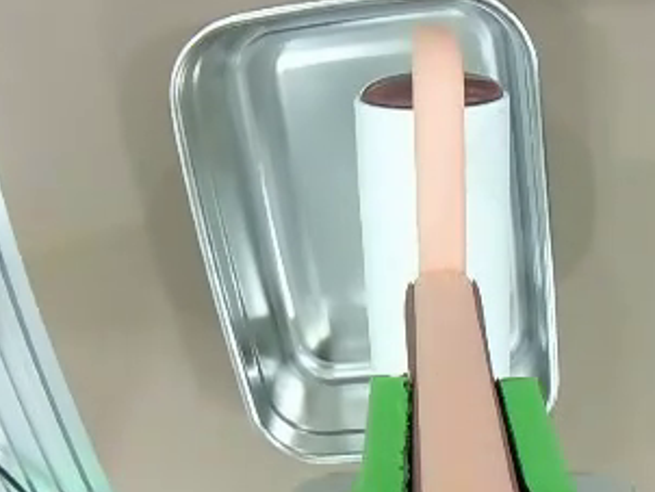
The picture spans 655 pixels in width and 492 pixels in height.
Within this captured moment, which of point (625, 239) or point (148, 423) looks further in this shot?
point (148, 423)

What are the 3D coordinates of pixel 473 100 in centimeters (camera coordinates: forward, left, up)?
(20.8, -3.9, 3.9)

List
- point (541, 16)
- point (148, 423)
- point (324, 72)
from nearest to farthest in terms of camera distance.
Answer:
point (541, 16)
point (324, 72)
point (148, 423)

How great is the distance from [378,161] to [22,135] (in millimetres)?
208

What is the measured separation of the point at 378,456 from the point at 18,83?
10.77 inches

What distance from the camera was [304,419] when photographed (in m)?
0.338

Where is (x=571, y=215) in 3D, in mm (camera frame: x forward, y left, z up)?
(325, -104, 13)

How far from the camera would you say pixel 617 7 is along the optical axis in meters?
0.288

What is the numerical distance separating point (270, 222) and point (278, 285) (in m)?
0.029

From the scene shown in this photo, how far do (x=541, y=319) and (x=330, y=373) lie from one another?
0.112m

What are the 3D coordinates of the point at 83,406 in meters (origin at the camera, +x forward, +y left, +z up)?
(0.401, 0.132, -0.084)

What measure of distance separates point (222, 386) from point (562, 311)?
16.8 centimetres

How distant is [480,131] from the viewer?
20.6 centimetres

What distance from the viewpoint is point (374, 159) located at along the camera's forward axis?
0.211 m

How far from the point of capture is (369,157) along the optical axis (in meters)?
0.212

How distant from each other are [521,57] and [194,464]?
27.3cm

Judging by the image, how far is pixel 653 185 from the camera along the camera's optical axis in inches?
12.34

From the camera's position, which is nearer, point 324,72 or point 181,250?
point 324,72

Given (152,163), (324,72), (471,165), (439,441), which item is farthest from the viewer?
(152,163)

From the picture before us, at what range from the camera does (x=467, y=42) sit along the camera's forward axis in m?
0.277

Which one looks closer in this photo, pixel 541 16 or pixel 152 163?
pixel 541 16

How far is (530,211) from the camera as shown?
275mm

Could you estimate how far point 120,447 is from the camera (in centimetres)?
40.9
